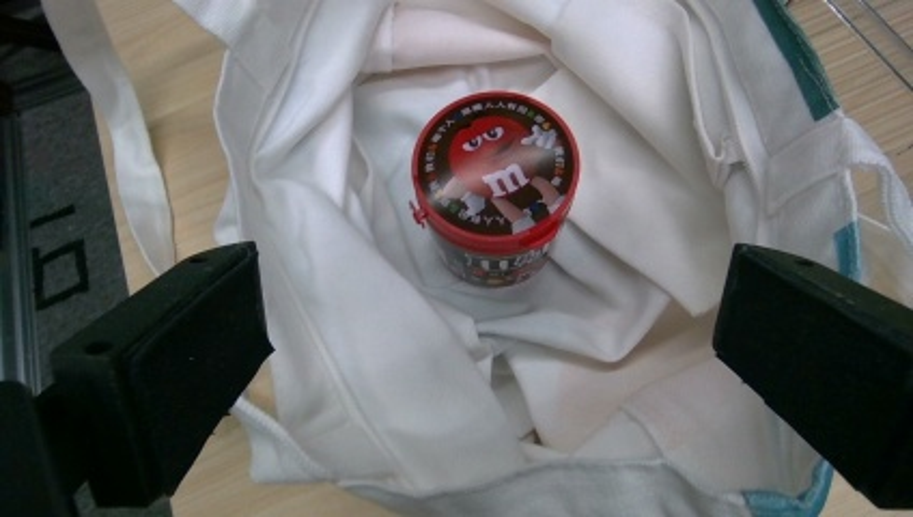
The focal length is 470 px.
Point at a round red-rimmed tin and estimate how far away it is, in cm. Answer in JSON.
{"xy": [496, 160], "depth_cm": 17.6}
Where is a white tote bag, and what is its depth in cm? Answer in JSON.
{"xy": [537, 397], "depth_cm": 20.2}
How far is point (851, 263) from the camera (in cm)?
12.8
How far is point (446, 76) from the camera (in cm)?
27.5
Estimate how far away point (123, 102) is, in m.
0.279
